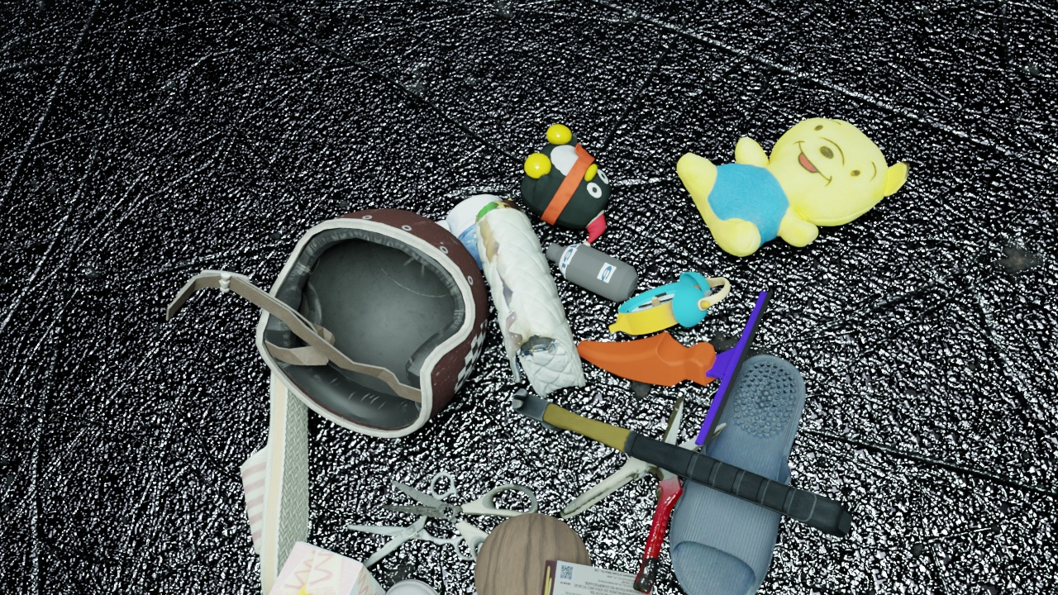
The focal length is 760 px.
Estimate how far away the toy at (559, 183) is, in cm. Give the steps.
Opposite edges: (565, 125), (565, 227)
Actual size ≈ 12.1 cm
Apparent size = 227 - 125 = 102 px
Depth = focal length × actual size / apparent size = 760 × 12.1 / 102 = 90.2 cm
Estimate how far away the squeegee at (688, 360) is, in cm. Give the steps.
Opposite edges: (578, 351), (770, 294)
Actual size ≈ 21.3 cm
Apparent size = √((770 - 578)² + (351 - 294)²) = 200 px
Depth = focal length × actual size / apparent size = 760 × 21.3 / 200 = 80.9 cm
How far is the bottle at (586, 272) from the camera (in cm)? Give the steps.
Opposite edges: (546, 248), (635, 289)
Actual size ≈ 11.3 cm
Apparent size = √((635 - 546)² + (289 - 248)²) = 98 px
Depth = focal length × actual size / apparent size = 760 × 11.3 / 98 = 87.6 cm
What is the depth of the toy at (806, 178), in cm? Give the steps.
Opposite edges: (704, 222), (907, 164)
Actual size ≈ 23.7 cm
Apparent size = √((907 - 704)² + (222 - 164)²) = 211 px
Depth = focal length × actual size / apparent size = 760 × 23.7 / 211 = 85.4 cm
